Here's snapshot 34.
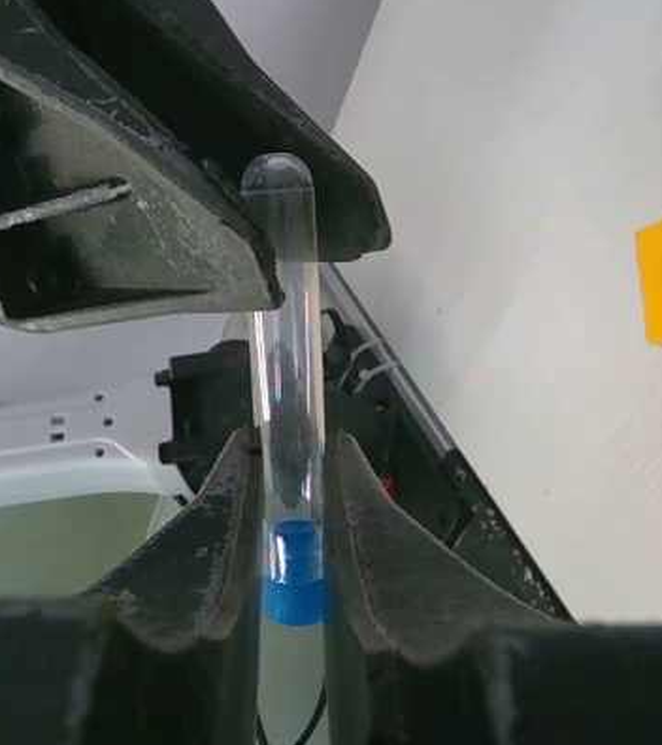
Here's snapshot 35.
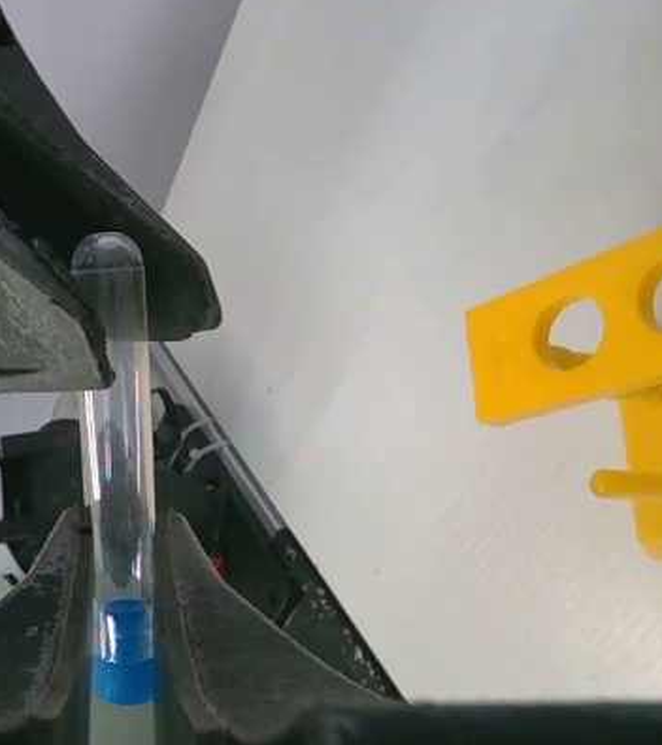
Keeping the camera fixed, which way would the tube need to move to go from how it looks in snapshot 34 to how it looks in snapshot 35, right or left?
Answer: Left
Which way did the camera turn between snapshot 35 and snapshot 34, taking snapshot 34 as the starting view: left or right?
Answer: Right
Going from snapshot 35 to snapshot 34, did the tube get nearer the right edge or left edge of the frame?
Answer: Right edge
